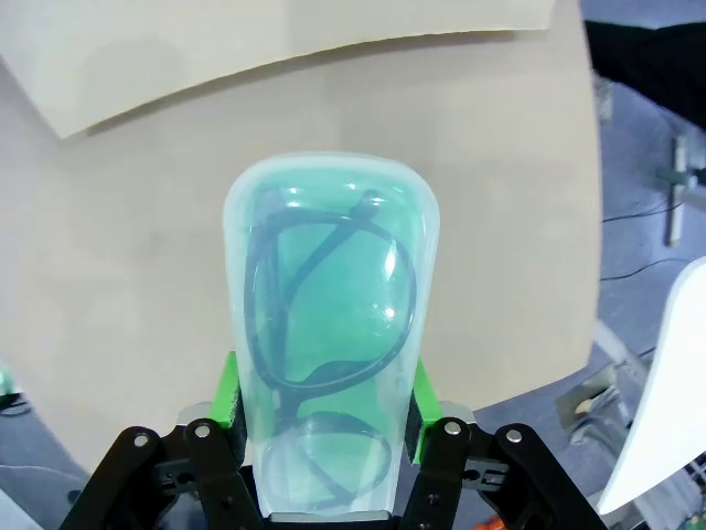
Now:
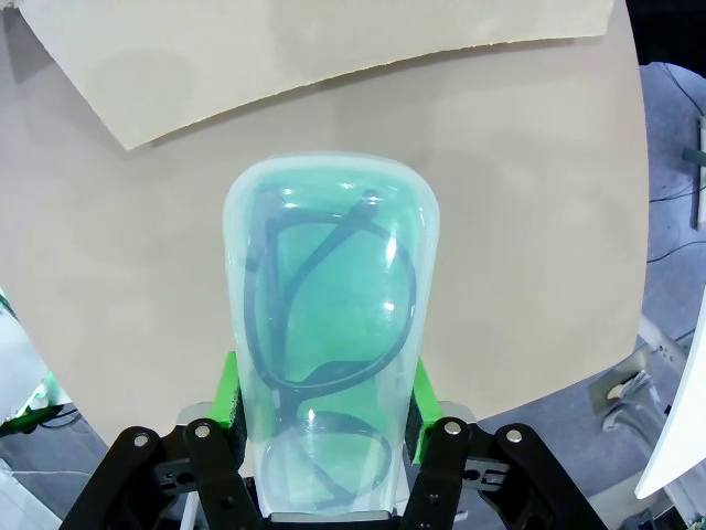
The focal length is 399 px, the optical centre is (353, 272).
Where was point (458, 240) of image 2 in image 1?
hidden
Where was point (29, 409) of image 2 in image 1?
out of view
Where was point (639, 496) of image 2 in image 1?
[602, 510]
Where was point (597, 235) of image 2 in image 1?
[542, 242]
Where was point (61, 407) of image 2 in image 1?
[15, 397]
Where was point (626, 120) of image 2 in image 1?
[575, 125]
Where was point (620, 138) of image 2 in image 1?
[568, 143]
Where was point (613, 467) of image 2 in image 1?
[581, 481]
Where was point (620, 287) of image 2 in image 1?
[568, 297]
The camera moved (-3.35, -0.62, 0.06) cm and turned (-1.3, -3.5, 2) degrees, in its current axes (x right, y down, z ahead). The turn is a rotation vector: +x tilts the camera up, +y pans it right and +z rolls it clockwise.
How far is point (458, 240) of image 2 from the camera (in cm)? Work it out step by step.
Same point in image 1: hidden, so can't triangulate
Depth ~ 29.1 cm
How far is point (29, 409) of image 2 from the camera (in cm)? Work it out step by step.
Same point in image 1: out of view, so can't triangulate
Depth ~ 46.4 cm
